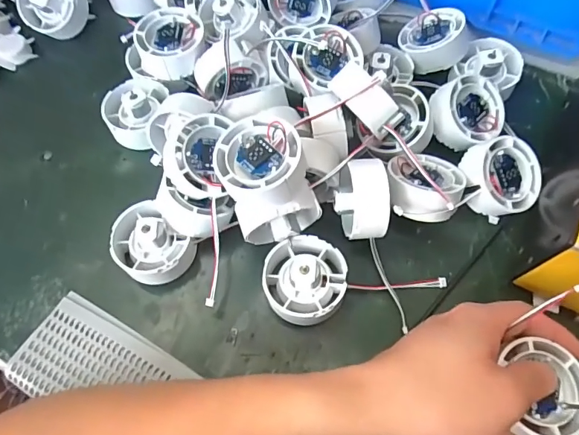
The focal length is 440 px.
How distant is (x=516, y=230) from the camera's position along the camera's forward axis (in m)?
0.32

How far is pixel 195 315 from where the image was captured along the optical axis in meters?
0.30

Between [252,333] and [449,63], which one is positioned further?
[449,63]

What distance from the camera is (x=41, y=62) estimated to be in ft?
1.33

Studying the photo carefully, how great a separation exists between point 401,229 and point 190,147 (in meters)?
0.16

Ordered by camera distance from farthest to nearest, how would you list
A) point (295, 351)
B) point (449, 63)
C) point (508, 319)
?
point (449, 63), point (295, 351), point (508, 319)

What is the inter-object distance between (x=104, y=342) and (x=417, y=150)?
259mm

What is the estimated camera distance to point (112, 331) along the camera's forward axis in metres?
0.29

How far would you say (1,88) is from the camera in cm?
39.1

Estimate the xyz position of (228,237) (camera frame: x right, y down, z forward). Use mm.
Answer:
(-45, 14, 322)

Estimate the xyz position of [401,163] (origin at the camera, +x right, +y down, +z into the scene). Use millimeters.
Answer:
(80, -38, 314)

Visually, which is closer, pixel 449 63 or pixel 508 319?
pixel 508 319

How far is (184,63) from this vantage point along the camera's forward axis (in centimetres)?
34.3

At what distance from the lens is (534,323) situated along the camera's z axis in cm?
25.4

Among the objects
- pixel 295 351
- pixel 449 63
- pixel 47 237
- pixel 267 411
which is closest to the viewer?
pixel 267 411

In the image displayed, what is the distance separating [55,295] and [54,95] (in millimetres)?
186

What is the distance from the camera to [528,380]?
220mm

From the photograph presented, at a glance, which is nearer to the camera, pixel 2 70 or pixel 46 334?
pixel 46 334

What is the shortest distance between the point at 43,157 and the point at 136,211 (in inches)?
4.14

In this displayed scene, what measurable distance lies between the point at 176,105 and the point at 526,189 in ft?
0.84

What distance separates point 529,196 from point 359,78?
0.15 meters

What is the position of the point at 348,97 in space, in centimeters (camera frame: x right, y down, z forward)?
(3.8, -7.7, 28.5)

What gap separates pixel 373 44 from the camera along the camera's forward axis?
372 mm
